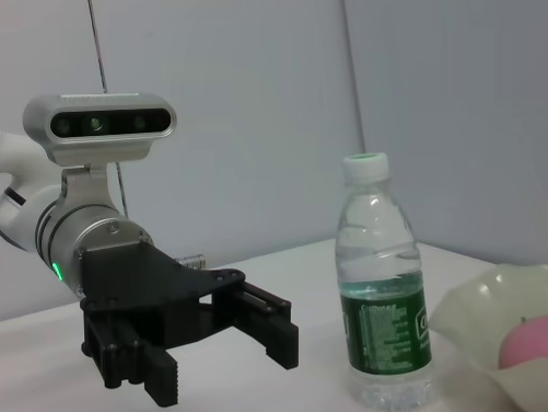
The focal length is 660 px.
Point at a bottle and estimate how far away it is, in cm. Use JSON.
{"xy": [382, 294], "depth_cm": 45.6}
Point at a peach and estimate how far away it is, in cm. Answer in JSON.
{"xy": [540, 341], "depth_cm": 42.5}
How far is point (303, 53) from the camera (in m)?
0.936
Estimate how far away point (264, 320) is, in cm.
35.6
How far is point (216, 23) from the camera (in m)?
0.893
